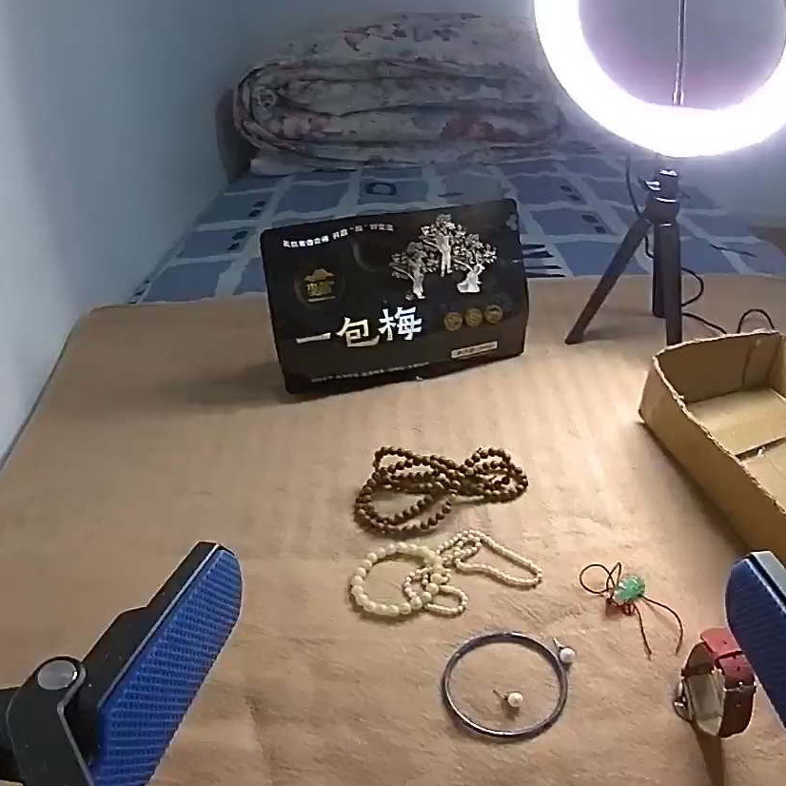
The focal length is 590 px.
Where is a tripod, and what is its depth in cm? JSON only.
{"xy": [658, 216], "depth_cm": 51.7}
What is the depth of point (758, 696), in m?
0.29
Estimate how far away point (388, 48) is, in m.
1.03
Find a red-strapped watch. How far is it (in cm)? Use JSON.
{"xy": [726, 710], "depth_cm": 24.8}
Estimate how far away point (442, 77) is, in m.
1.09
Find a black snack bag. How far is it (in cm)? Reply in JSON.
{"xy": [399, 293], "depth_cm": 51.2}
